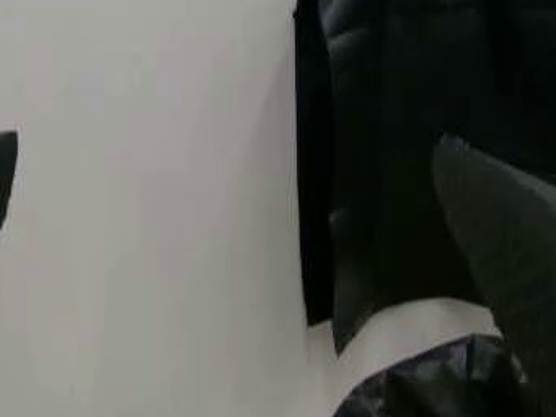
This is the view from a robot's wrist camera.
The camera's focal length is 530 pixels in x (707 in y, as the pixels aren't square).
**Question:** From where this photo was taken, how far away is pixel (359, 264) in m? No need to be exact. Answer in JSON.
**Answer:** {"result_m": 0.56}

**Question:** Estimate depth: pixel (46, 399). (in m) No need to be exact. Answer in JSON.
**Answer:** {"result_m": 0.57}

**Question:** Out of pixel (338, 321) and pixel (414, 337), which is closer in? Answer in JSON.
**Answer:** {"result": "pixel (338, 321)"}

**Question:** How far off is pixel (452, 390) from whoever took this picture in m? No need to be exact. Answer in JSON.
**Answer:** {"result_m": 0.41}

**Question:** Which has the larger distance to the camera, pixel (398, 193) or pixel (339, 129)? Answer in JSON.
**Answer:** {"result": "pixel (398, 193)"}

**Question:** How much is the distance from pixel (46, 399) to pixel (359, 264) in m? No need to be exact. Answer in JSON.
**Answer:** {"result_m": 0.36}

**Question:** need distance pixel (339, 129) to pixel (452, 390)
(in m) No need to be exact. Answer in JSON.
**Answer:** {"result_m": 0.19}

